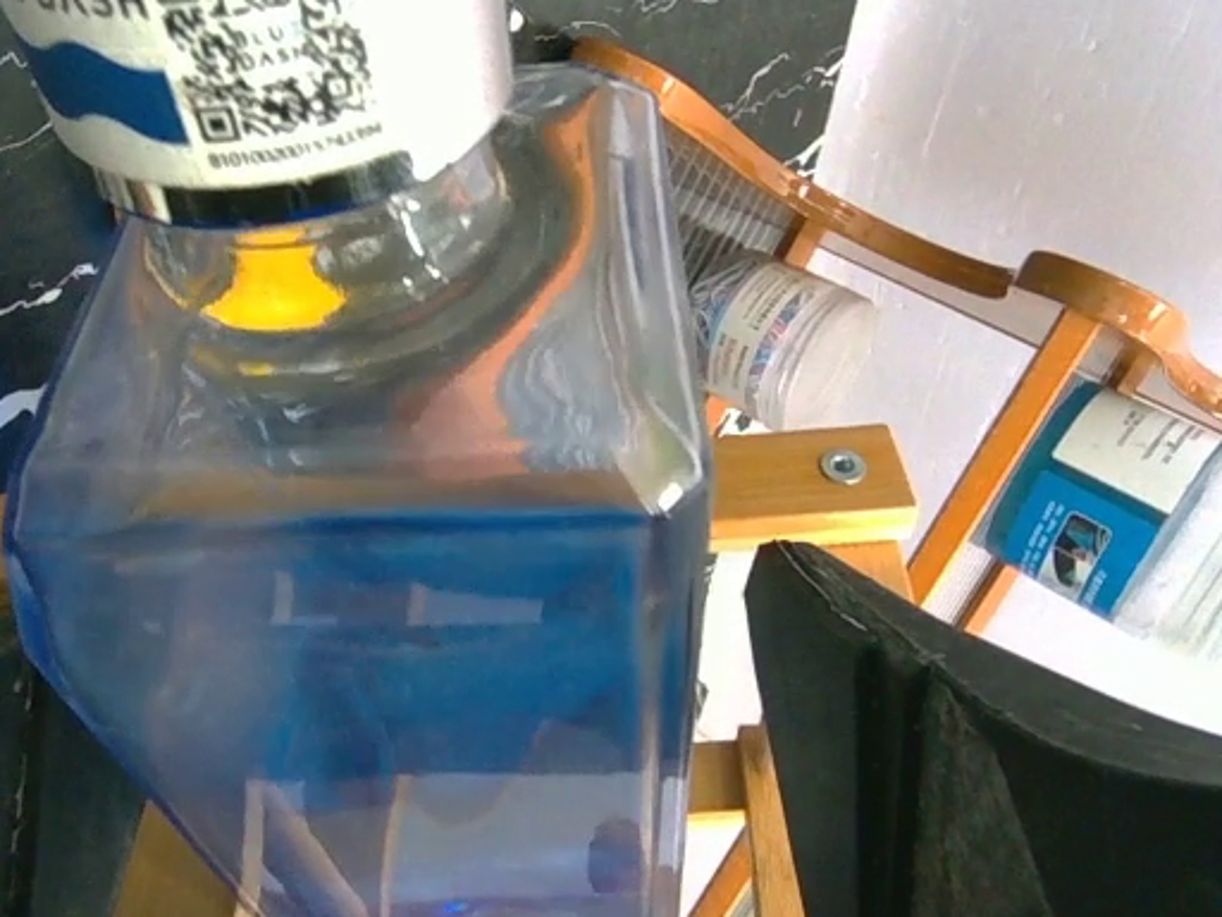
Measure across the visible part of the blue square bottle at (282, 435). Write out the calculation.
Real span ≈ 4.9 cm
Edges: (25, 452), (699, 410)
Span in pixels = √((699 - 25)² + (452 - 410)²) = 675 px
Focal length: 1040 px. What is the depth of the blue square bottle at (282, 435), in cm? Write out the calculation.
Distance from the camera = focal length · real span / span in pixels = 1040 · 4.9 / 675 = 7.5 cm
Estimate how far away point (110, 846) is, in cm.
11.7
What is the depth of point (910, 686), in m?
0.091
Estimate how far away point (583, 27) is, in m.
0.308
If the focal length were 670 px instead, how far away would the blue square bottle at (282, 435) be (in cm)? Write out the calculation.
Distance from the camera = focal length · real span / span in pixels = 670 · 4.9 / 675 = 4.9 cm
